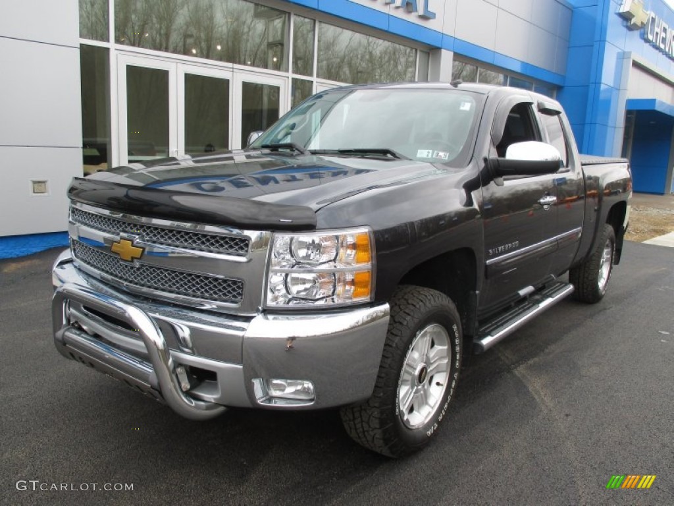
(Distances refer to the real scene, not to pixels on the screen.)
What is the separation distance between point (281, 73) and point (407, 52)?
4.26 metres

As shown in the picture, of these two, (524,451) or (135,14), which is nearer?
(524,451)

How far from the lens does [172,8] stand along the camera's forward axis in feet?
29.2

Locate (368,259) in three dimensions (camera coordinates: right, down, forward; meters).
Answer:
(0.13, 0.03, 2.36)

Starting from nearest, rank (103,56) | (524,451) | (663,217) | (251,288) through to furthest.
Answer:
1. (251,288)
2. (524,451)
3. (103,56)
4. (663,217)

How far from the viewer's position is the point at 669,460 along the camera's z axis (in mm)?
2992

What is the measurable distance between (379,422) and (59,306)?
165 cm

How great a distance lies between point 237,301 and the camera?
7.53 feet

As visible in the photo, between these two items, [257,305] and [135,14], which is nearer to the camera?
[257,305]

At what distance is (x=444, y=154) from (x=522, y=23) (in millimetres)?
15888

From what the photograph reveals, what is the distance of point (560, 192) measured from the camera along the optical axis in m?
4.29

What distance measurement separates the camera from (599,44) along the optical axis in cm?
1933

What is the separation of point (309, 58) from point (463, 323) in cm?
888

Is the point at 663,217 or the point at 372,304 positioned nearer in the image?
the point at 372,304

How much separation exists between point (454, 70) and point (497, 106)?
481 inches

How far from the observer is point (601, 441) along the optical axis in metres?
3.16

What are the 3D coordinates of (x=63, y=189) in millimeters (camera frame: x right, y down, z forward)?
(-3545, -823, 7336)

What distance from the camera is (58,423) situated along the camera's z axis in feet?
10.3

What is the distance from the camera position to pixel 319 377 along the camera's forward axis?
2.28 m

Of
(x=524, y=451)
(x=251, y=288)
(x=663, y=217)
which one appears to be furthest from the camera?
(x=663, y=217)

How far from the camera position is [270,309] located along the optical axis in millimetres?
2279

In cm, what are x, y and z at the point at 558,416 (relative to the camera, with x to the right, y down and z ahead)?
(135, 99, 344)

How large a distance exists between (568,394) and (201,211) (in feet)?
9.12
